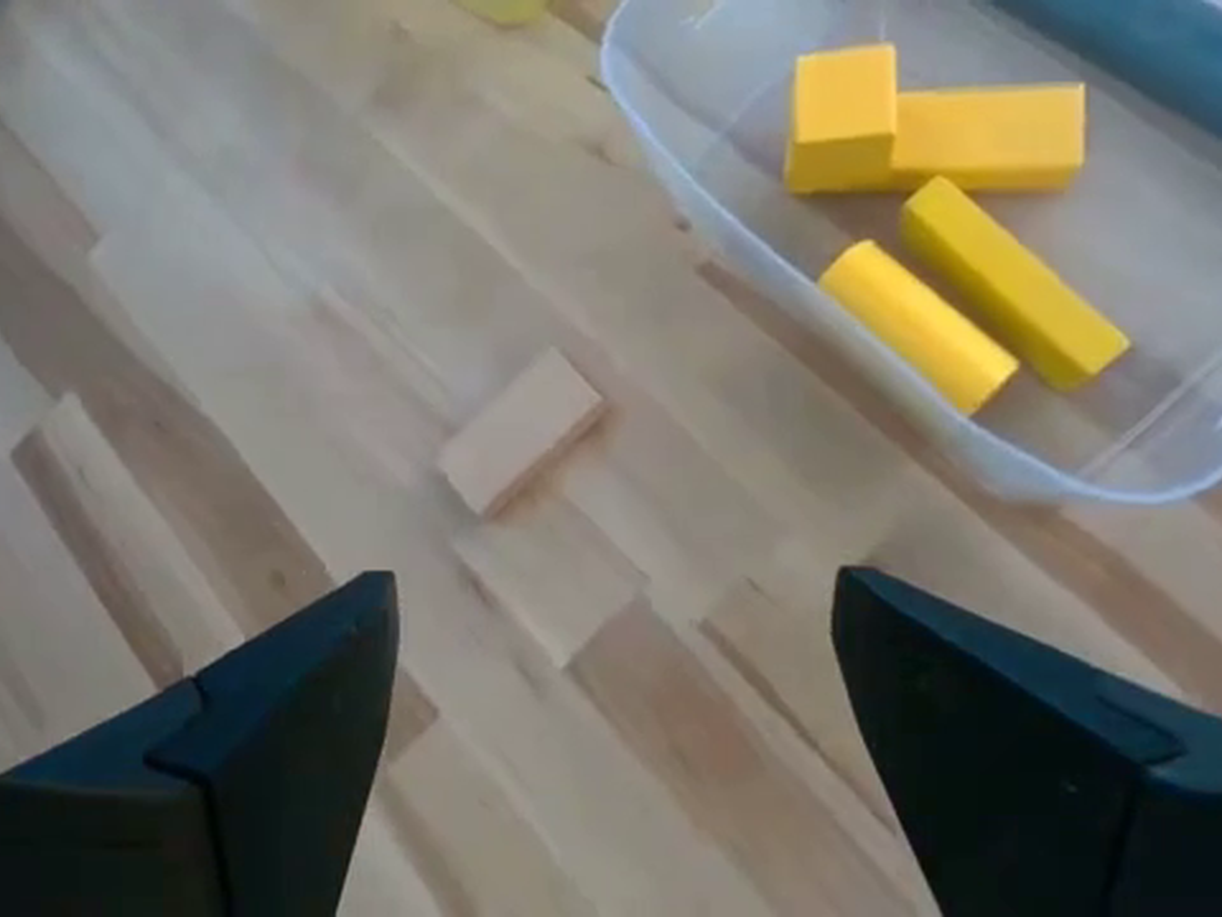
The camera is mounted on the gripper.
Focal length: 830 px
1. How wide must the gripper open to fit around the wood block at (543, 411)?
about 29 mm
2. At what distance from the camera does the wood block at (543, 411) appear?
about 297 mm
